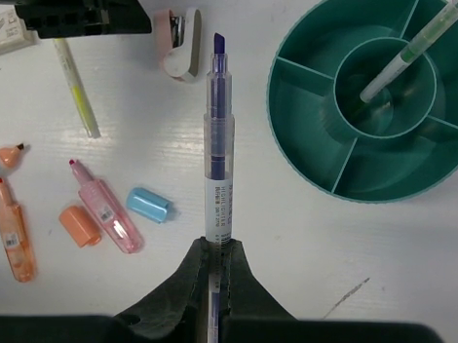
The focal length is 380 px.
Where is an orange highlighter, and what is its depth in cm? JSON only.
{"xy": [9, 216], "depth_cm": 40.0}
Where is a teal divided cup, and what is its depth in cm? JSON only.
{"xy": [386, 151], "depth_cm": 33.0}
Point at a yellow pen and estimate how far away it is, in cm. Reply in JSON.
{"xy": [76, 88], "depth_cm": 38.3}
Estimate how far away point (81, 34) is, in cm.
28.5
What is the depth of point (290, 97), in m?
0.33
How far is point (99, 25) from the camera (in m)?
0.28
